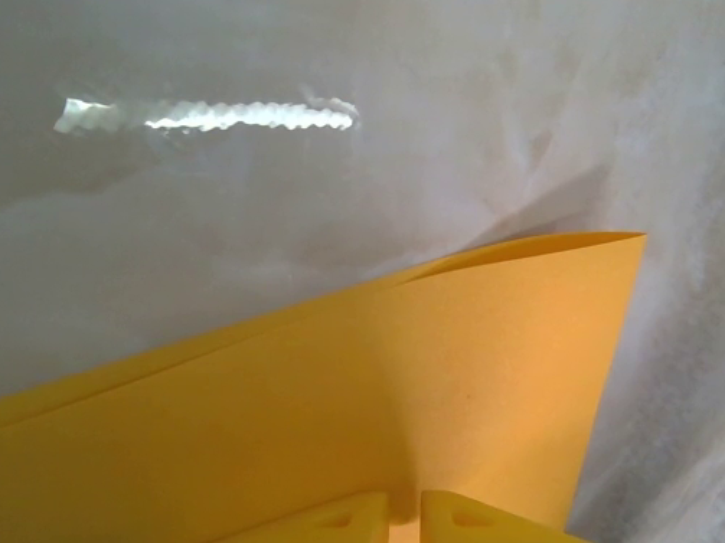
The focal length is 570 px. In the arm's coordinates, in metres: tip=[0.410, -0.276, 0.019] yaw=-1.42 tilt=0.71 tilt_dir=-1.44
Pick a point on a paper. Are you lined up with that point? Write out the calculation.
Paper: pixel (376, 391)
Spot straight below the gripper: (396, 511)
Gap right in the picture ≈ -0.003 m
Gap up in the picture ≈ 0.026 m
Picture right, in the arm's axes = (cos(yaw), sin(yaw)) = (cos(-1.42), sin(-1.42)) = (0.150, -0.989)
Picture up, in the arm's axes = (-sin(yaw), cos(yaw)) = (0.989, 0.150)
Move = gap right * picture right + gap up * picture up = -0.003 * (0.150, -0.989) + 0.026 * (0.989, 0.150) = (0.025, 0.007) m
Goal = tip + move = (0.410, -0.276) + (0.025, 0.007) = (0.435, -0.269) m
Length of the move = sqrt(0.025^2 + 0.007^2) = 0.026 m
Lined up (within 0.02 m)? 0.026 >= 0.02, so no
